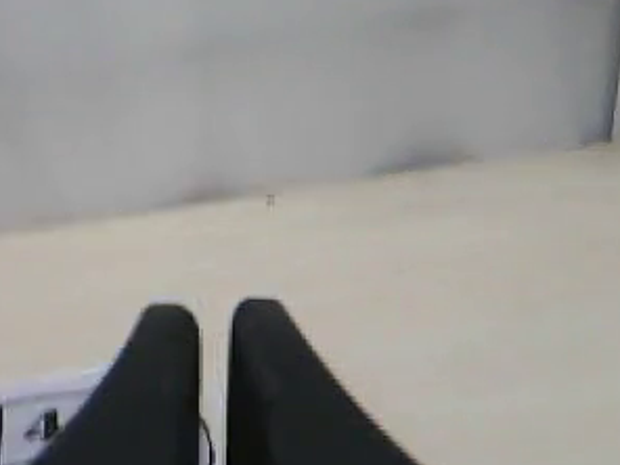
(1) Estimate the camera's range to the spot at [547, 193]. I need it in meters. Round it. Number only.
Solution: 0.74
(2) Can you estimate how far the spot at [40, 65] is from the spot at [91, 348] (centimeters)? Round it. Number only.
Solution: 22
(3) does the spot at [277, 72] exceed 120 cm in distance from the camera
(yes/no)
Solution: no
